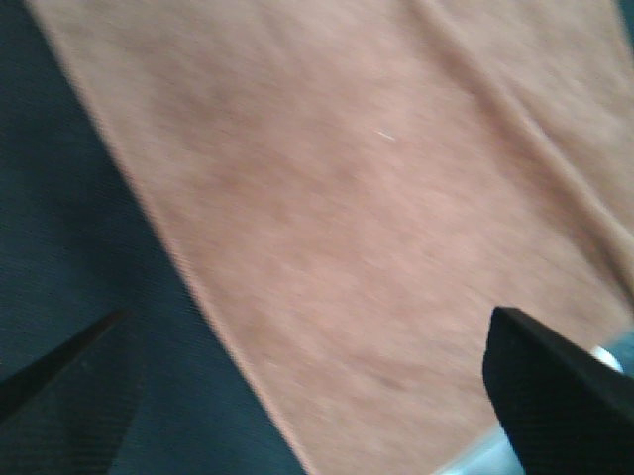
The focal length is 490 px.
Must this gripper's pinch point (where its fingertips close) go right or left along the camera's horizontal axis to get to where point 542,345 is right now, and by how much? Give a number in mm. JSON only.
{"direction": "right", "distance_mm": 45}

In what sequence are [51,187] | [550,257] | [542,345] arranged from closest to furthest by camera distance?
[542,345] < [51,187] < [550,257]

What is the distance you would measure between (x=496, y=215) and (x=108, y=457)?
259mm

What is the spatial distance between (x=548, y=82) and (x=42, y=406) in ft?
1.021

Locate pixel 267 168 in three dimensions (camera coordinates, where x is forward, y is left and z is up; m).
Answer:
(0.265, 0.026, 0.026)

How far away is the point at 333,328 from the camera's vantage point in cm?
28.3

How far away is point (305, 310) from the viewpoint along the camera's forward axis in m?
0.278

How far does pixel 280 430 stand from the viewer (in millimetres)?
280

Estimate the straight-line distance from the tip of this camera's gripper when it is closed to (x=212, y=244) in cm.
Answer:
15.1

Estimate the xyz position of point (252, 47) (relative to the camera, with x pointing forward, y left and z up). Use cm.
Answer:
(25.7, 3.3, 8.8)

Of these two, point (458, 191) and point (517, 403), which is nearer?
point (517, 403)

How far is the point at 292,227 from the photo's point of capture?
0.890 ft

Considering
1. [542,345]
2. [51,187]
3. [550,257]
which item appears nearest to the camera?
[542,345]

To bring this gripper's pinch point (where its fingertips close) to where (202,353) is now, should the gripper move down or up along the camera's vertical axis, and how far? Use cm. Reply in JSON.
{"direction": "down", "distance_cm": 4.3}

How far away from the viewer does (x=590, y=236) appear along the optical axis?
30.9 cm

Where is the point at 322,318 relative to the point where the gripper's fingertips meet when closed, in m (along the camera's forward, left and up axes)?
(0.160, -0.004, -0.027)

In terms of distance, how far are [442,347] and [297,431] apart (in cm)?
10.0

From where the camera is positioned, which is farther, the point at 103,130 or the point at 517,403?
the point at 103,130

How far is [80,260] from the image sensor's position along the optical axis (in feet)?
0.803

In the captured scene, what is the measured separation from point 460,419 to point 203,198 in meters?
0.210

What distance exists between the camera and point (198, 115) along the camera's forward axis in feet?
0.830

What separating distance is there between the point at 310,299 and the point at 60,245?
13.1cm

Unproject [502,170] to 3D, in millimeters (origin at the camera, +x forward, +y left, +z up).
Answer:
(301, -115, 28)

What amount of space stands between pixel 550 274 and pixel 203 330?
21.9cm

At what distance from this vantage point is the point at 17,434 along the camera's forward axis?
7.1 centimetres

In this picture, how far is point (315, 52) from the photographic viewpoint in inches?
10.46

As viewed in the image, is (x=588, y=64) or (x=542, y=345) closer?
(x=542, y=345)
